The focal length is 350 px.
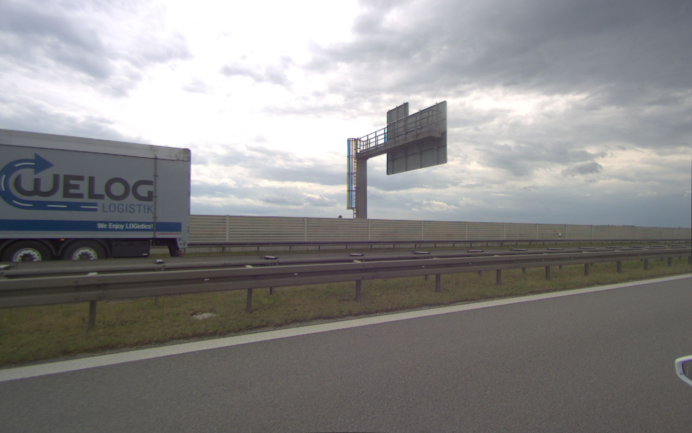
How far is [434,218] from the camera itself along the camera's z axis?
29236 mm

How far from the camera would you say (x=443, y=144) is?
20765 millimetres

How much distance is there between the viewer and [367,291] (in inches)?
278

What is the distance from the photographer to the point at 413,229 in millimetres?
28112

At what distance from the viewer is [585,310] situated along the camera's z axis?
6.05m

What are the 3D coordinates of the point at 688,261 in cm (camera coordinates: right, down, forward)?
(1341, 159, 1400)

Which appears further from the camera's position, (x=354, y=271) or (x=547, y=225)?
(x=547, y=225)

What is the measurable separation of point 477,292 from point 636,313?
253 cm

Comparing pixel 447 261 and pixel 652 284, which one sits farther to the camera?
pixel 652 284

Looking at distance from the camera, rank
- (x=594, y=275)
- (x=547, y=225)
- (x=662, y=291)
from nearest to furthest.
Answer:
(x=662, y=291) < (x=594, y=275) < (x=547, y=225)

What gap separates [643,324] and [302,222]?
19.7m

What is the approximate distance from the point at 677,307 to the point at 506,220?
28.8 m

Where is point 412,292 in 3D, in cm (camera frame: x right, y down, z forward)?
(127, 140, 708)

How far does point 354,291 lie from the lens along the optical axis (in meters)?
6.92

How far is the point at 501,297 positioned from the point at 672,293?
159 inches

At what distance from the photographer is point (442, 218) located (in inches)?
1164

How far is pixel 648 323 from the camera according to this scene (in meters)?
5.38

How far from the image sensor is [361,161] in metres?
27.5

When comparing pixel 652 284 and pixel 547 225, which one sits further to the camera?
pixel 547 225

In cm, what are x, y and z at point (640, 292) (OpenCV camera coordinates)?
(638, 153, 776)

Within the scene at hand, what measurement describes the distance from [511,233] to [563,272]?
84.1ft

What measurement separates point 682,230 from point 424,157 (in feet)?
176

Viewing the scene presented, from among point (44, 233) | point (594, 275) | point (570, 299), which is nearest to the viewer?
point (570, 299)
